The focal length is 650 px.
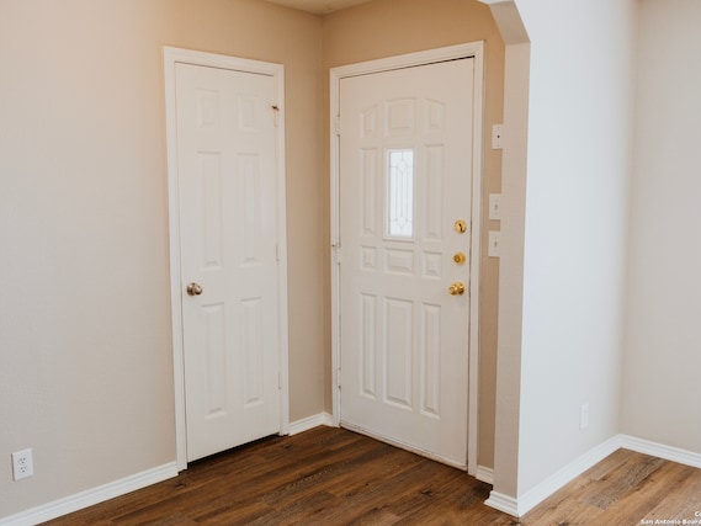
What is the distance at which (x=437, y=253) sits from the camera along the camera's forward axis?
3.37 metres

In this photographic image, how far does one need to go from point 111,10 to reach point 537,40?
1.87 metres

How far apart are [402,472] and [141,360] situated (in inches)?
56.1

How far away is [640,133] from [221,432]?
276cm

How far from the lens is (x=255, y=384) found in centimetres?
365

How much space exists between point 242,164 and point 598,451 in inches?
96.0

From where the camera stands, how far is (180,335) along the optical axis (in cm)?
328

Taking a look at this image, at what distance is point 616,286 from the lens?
137 inches

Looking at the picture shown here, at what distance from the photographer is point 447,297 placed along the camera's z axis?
11.0 feet

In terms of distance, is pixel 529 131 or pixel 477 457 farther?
pixel 477 457

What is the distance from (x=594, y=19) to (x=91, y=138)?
2.39 metres

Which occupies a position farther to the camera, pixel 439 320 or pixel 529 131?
pixel 439 320

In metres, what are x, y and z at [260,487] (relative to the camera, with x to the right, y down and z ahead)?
(-0.44, 1.10, 3.17)

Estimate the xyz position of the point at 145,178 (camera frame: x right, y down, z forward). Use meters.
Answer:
(-0.97, -0.40, 3.08)

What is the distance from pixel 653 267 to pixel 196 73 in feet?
8.48

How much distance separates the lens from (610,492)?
121 inches

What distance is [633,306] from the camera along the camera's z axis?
3544 millimetres

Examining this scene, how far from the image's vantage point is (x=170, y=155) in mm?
3165

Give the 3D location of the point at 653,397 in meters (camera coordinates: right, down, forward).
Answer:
(1.64, 0.73, 3.51)

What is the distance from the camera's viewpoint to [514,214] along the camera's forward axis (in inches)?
111

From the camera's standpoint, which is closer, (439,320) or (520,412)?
(520,412)
